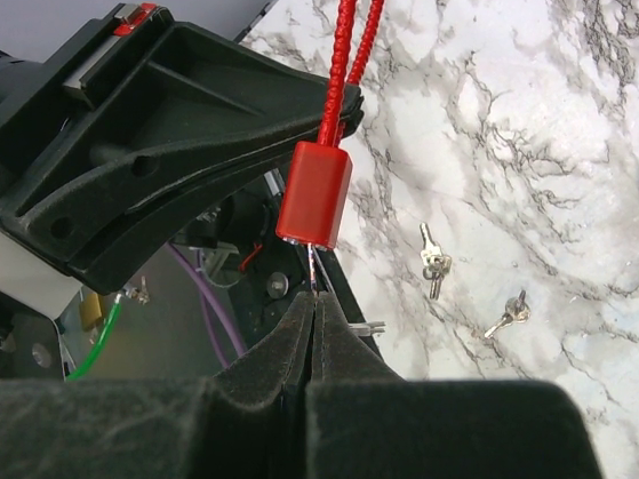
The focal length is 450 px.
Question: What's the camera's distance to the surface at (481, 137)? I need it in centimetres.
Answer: ~39.7 cm

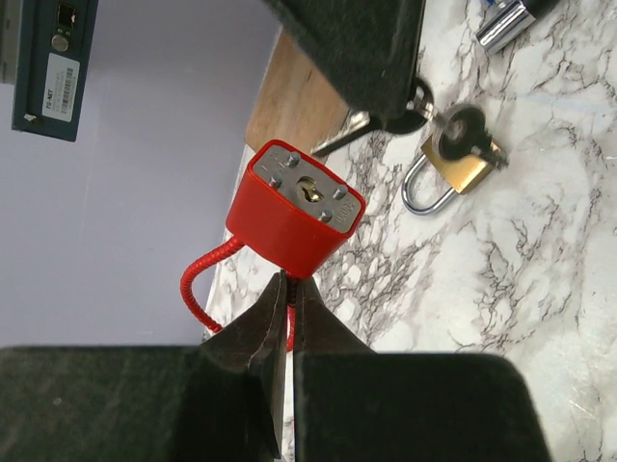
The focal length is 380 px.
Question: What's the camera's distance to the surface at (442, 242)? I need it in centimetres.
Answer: ~35.8 cm

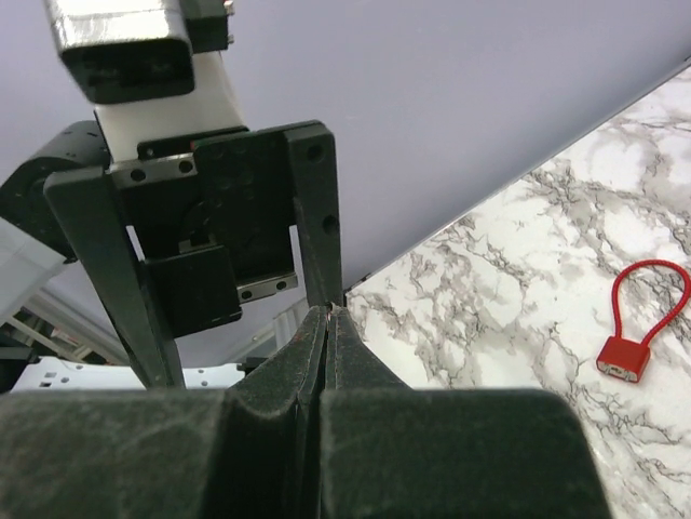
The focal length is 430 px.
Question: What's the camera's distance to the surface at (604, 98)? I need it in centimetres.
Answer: ~65.9 cm

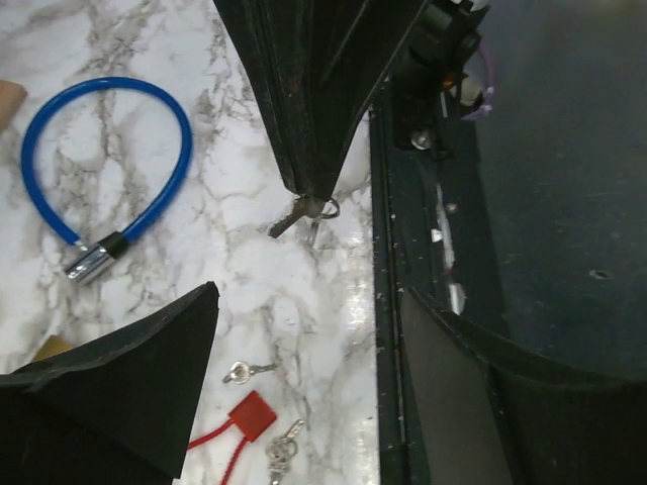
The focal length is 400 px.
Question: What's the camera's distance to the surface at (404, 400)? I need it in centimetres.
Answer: ~39.1 cm

